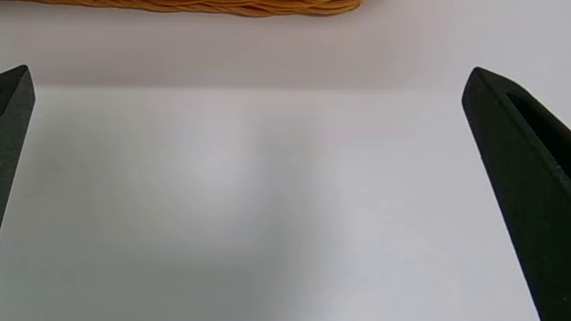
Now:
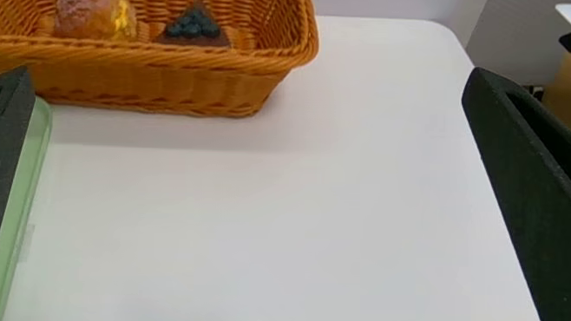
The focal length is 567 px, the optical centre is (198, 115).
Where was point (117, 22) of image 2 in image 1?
out of view
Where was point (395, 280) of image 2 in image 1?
out of view
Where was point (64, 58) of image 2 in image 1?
out of view
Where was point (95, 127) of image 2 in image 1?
[69, 43]
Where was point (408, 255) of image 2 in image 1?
out of view
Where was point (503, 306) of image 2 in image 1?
out of view
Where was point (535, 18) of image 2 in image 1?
out of view
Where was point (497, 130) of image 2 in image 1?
on the gripper
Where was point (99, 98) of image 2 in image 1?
out of view
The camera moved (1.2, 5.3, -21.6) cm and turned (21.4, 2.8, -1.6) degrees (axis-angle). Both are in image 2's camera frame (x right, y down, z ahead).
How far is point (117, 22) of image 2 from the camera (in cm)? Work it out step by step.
Same point in image 1: out of view, so can't triangulate
Estimated depth ≈ 49.1 cm
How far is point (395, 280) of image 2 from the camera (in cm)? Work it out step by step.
Same point in image 1: out of view, so can't triangulate
Estimated depth ≈ 37.7 cm
